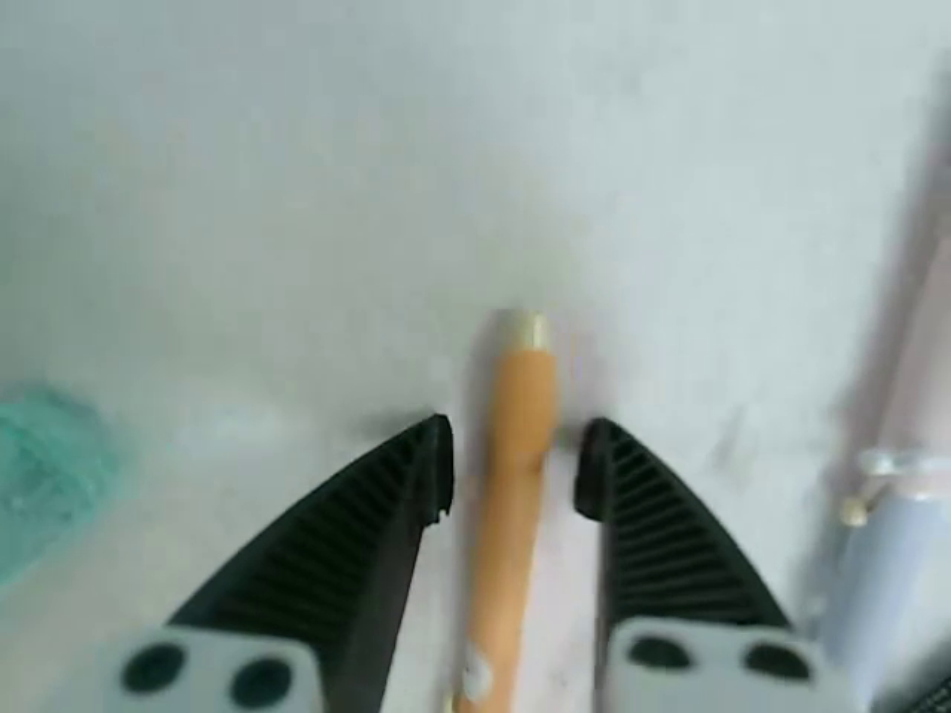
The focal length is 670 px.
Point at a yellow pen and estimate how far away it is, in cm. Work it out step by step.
Location: (513, 431)
Endpoints: (478, 510), (540, 518)
Size in pixels = √((540 − 478)² + (518 − 510)²) = 63 px
Physical size ≈ 1.2 cm
Depth = focal length × physical size / size in pixels = 670 × 1.2 / 63 = 12.8 cm
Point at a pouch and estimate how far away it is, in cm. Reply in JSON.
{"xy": [45, 459], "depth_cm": 12.5}
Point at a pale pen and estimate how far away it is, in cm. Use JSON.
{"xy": [893, 520], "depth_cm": 12.4}
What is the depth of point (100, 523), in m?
0.133
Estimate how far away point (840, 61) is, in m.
0.100
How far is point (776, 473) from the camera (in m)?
0.128
